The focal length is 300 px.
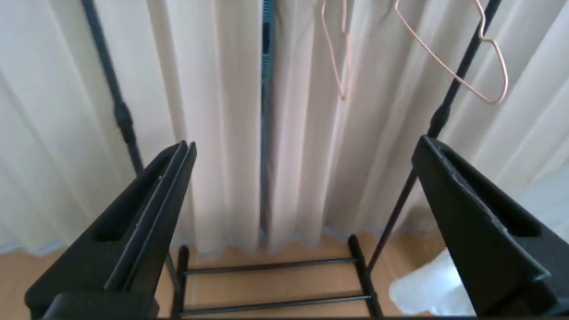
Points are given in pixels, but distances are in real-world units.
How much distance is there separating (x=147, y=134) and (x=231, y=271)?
663 mm

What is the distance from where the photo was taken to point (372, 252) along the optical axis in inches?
53.96

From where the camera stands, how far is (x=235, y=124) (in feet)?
3.055

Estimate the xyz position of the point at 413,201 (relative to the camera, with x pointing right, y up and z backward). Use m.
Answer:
(0.555, -0.177, -1.312)

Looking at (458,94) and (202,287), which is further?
(202,287)

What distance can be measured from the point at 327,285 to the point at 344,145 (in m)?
0.585

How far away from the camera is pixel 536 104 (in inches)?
39.41

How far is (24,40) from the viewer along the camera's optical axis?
27.23 inches

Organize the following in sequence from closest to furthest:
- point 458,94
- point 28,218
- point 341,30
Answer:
1. point 341,30
2. point 458,94
3. point 28,218

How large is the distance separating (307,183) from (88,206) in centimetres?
80.4

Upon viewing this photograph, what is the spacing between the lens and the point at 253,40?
72.4 centimetres

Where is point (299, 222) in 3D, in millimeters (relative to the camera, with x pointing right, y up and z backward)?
(64, -271, -1324)

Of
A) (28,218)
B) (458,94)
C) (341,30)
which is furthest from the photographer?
(28,218)

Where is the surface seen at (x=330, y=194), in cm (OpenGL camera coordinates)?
(18.7, -13.9, -123.6)

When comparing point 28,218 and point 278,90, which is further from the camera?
point 28,218

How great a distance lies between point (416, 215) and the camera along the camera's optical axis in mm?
1404

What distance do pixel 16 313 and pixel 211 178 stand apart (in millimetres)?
879

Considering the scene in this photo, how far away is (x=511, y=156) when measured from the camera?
1.177 m

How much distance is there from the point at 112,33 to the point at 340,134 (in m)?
0.720

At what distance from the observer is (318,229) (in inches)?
50.70

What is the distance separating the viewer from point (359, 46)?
2.670ft

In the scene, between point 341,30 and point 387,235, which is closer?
point 341,30

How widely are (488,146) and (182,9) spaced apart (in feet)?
3.604
